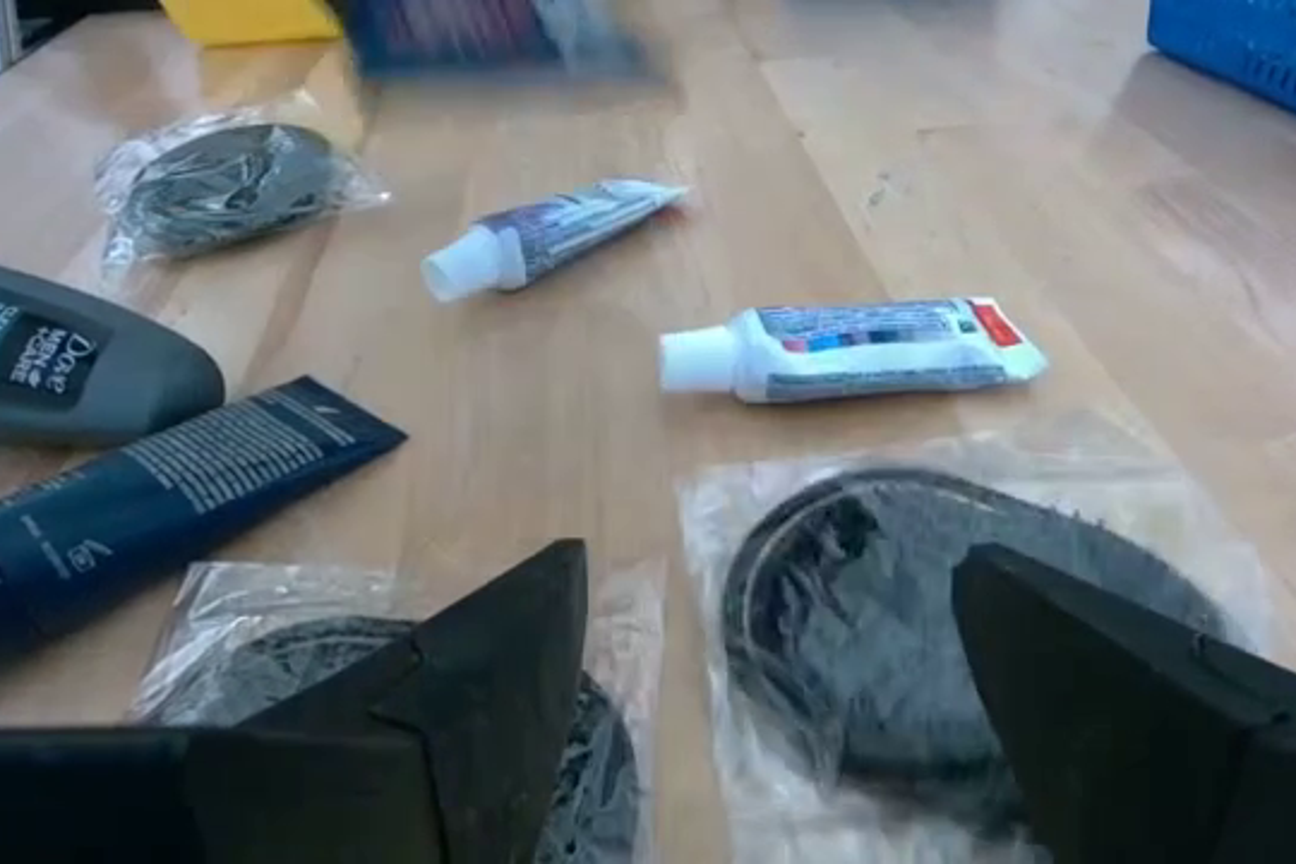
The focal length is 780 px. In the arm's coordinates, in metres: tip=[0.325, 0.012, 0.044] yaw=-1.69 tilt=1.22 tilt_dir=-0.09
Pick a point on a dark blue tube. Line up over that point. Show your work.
Dark blue tube: pixel (56, 550)
Spot straight below the gripper: (768, 753)
Error right in the picture ≈ -0.142 m
Error up in the picture ≈ 0.033 m
Picture right, in the arm's axes = (cos(yaw), sin(yaw)) = (cos(-1.69), sin(-1.69)) = (-0.119, -0.993)
Picture up, in the arm's axes = (-sin(yaw), cos(yaw)) = (0.993, -0.119)
Move = error right × picture right + error up × picture up = -0.142 × (-0.119, -0.993) + 0.033 × (0.993, -0.119) = (0.050, 0.137) m
New position = tip + move = (0.325, 0.012) + (0.050, 0.137) = (0.375, 0.149) m
Length of the move = √(0.050² + 0.137²) = 0.146 m
Lined up already (within 0.02 m)? 0.146 ≥ 0.02, so no
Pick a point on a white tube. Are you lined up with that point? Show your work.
White tube: pixel (793, 356)
Spot straight below the gripper: (768, 753)
Error right in the picture ≈ 0.013 m
Error up in the picture ≈ 0.094 m
Picture right, in the arm's axes = (cos(yaw), sin(yaw)) = (cos(-1.69), sin(-1.69)) = (-0.119, -0.993)
Picture up, in the arm's axes = (-sin(yaw), cos(yaw)) = (0.993, -0.119)
Move = error right × picture right + error up × picture up = 0.013 × (-0.119, -0.993) + 0.094 × (0.993, -0.119) = (0.092, -0.024) m
New position = tip + move = (0.325, 0.012) + (0.092, -0.024) = (0.417, -0.012) m
Length of the move = √(0.092² + (-0.024)²) = 0.095 m
Lined up (within 0.02 m)? 0.095 ≥ 0.02, so no
